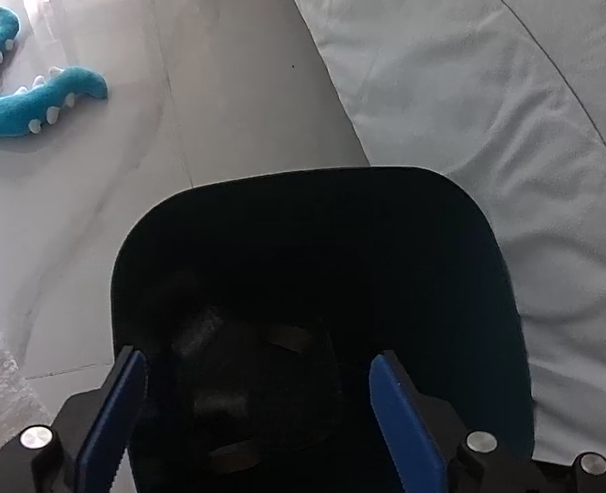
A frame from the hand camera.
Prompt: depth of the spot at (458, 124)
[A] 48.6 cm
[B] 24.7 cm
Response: B

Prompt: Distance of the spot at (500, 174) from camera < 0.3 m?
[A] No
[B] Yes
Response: B

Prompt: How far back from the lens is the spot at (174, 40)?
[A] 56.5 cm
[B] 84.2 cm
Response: A

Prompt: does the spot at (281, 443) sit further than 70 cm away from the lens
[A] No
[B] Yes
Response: A

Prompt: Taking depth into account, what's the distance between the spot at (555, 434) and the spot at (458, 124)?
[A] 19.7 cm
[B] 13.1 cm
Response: A

